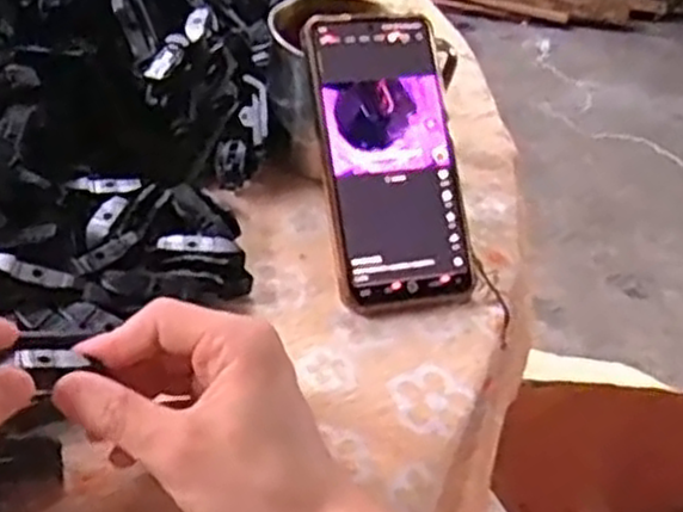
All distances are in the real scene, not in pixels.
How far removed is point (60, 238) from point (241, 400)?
16.4 centimetres

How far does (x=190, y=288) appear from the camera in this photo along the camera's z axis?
450mm

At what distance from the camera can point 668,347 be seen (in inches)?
64.72

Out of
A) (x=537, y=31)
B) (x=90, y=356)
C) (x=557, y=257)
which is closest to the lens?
(x=90, y=356)

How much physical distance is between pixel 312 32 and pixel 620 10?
7.012 ft

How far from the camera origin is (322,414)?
425 millimetres

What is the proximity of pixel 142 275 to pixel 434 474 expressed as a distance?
6.80 inches

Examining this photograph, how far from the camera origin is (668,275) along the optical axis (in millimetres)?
1753

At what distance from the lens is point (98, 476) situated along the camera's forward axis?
378 millimetres

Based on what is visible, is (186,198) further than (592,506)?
No

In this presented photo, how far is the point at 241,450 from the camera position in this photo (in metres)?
0.33

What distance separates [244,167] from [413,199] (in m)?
0.10

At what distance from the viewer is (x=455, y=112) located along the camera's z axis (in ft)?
2.17

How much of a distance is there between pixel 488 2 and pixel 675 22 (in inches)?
20.56

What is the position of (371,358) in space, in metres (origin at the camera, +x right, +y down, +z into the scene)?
(0.015, 0.052, 0.461)

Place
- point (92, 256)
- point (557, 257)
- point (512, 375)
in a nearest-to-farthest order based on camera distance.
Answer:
1. point (92, 256)
2. point (512, 375)
3. point (557, 257)

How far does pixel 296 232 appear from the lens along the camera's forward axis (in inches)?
20.58

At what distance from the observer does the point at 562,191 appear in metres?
1.91

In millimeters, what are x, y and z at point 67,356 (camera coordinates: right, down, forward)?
(-113, 41, 350)

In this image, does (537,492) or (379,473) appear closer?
(379,473)

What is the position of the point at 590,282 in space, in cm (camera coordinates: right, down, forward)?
(46.5, 4.5, 172.5)

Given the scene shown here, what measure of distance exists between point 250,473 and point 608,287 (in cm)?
148.7

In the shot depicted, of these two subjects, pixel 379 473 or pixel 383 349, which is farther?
pixel 383 349
